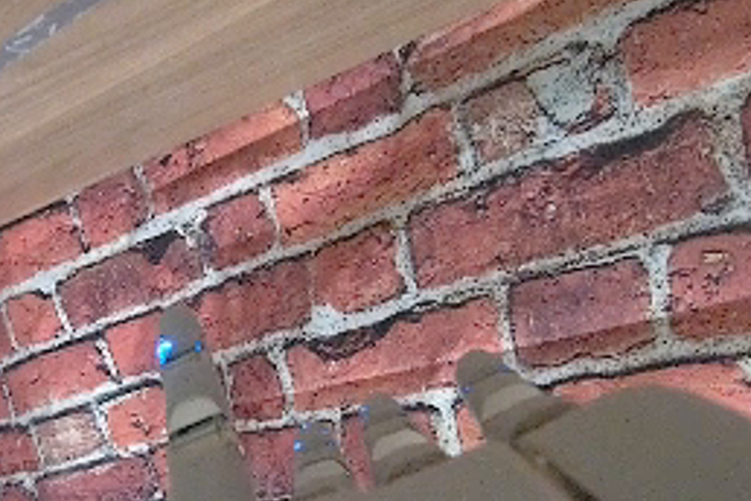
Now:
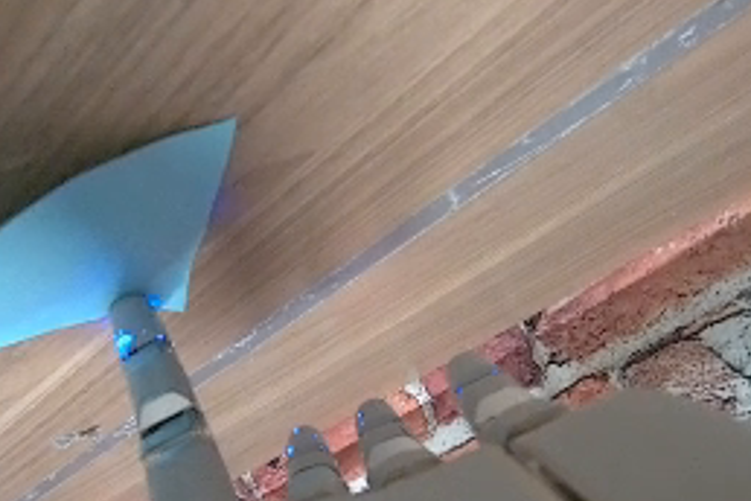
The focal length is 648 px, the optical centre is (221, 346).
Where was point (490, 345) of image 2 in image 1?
[368, 68]
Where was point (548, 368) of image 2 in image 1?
[408, 96]
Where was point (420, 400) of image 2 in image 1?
[299, 115]
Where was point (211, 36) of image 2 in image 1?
out of view
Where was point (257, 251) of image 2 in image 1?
out of view
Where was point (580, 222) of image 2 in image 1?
out of view
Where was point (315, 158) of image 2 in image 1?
out of view
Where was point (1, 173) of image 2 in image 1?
out of view
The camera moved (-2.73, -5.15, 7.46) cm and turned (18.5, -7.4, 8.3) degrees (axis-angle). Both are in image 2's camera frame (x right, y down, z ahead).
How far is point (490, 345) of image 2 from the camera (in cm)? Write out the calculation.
Match in image 1: (368, 68)
Lens distortion: small, but non-square pixels can throw off triangulation
Depth ≈ 48.4 cm
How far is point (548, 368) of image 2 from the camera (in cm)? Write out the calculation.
Match in image 1: (408, 96)
Lens distortion: small, but non-square pixels can throw off triangulation
Depth ≈ 44.7 cm
